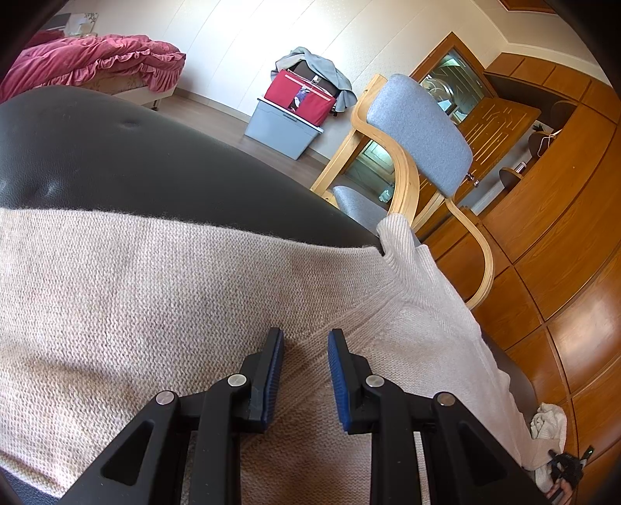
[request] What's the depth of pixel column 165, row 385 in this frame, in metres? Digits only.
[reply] 0.07
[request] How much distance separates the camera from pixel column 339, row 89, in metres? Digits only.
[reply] 1.48
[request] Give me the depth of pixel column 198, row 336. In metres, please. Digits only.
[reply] 0.10
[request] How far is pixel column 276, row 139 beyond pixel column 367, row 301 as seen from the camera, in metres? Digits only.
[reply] 1.68
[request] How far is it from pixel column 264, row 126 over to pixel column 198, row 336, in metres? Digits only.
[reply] 2.14
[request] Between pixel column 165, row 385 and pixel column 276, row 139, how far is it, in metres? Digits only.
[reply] 2.17
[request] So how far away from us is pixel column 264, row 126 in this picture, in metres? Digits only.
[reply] 1.78
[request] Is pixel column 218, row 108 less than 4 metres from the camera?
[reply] Yes
